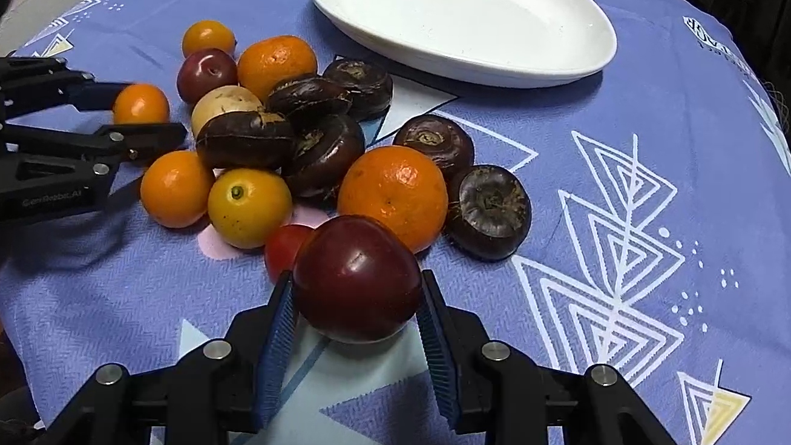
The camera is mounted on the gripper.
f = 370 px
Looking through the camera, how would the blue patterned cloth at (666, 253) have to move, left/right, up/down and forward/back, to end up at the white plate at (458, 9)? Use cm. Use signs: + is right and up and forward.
-8.5, 18.6, 13.3
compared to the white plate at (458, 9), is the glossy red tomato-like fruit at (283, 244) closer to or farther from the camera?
closer
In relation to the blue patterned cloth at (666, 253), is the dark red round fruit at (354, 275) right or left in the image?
left
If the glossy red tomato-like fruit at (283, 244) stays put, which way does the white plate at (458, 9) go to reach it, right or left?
left
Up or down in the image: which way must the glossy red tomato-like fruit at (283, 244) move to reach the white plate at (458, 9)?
up
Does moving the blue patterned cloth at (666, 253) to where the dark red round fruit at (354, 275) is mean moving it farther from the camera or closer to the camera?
closer
